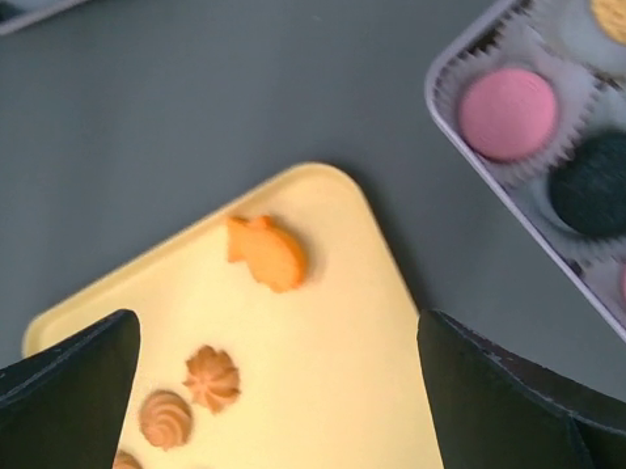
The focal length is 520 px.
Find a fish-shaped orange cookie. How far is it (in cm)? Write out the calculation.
Position in the image: (274, 258)
Opposite edges: (250, 271), (281, 229)
Apparent span = √((281 - 250)² + (271 - 229)²) = 52 px
True span ≈ 3.3 cm
Distance = focal length × true span / apparent span = 520 × 3.3 / 52 = 33.0 cm
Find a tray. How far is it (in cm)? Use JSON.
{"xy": [324, 455], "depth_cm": 31.6}
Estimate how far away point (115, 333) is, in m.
0.13
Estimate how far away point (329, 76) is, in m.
0.30
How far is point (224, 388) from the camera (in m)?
0.34
